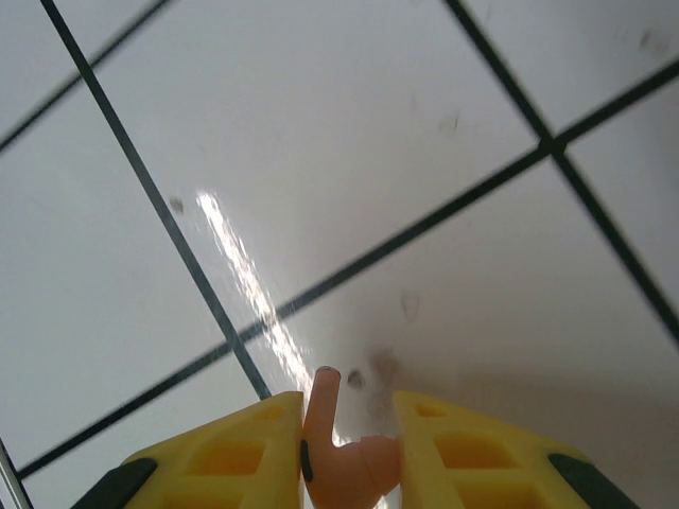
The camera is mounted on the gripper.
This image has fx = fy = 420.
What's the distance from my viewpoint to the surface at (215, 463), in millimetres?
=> I'd say 71 millimetres.
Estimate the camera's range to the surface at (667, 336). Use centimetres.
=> Around 9.6 centimetres.
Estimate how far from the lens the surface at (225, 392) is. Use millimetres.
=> 125 millimetres, roughly.
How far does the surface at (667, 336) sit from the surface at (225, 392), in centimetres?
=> 11.6 centimetres or so.
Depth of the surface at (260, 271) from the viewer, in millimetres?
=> The depth is 121 millimetres.
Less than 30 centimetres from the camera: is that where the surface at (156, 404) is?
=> Yes
